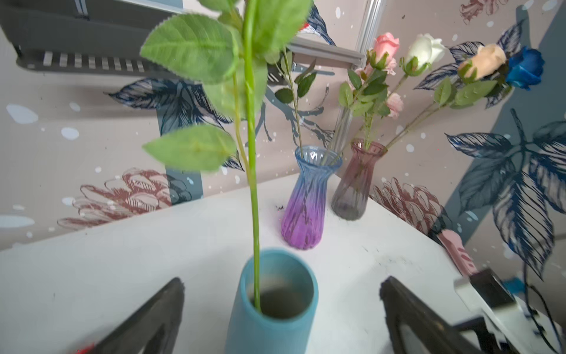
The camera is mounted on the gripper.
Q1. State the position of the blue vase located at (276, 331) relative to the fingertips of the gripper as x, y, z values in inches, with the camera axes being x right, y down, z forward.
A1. -0.1, 2.5, 2.3

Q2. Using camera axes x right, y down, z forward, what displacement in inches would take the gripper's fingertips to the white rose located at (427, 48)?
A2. 9.6, -9.6, 9.3

